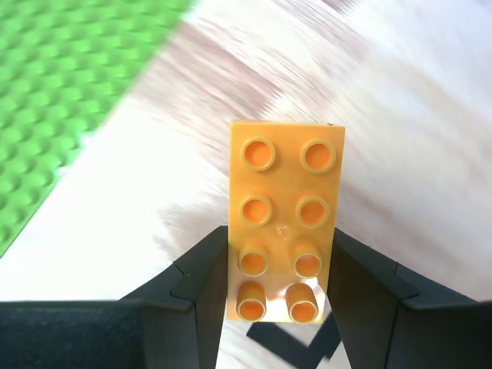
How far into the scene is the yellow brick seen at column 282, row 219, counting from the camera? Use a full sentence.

Relative to the camera, the yellow brick seen at column 282, row 219 sits at a depth of 3.6 inches.

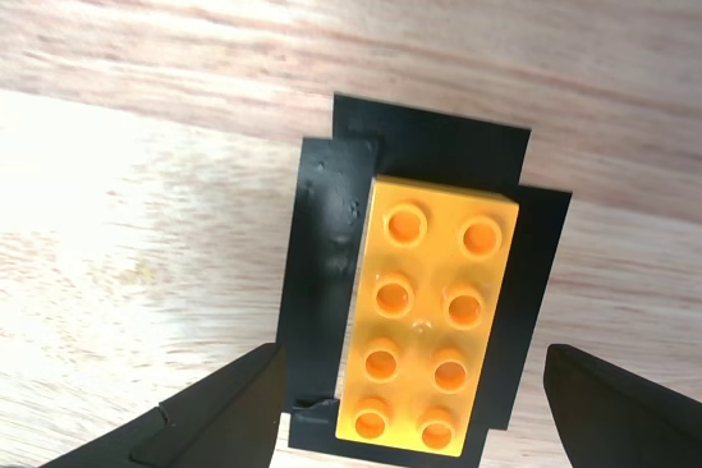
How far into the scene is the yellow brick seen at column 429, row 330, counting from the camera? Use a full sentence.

Relative to the camera, the yellow brick seen at column 429, row 330 sits at a depth of 4.7 inches.

